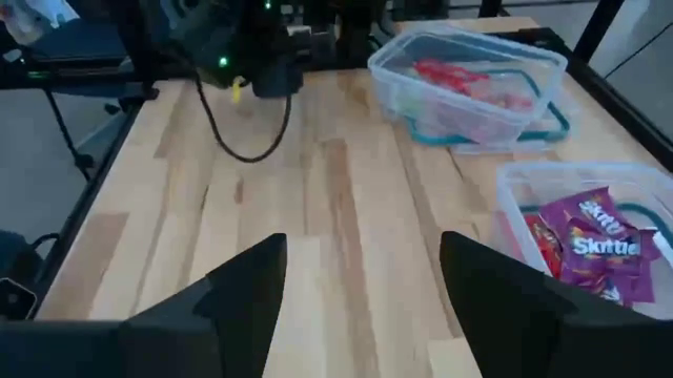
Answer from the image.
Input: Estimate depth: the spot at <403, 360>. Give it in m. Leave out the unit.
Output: 0.288
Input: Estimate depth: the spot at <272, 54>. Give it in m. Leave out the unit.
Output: 0.431
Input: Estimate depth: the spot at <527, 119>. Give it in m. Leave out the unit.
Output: 0.381
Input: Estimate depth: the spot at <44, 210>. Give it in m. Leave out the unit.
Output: 1.288
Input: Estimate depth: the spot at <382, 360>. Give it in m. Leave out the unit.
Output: 0.289
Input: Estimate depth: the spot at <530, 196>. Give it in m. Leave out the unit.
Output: 0.333
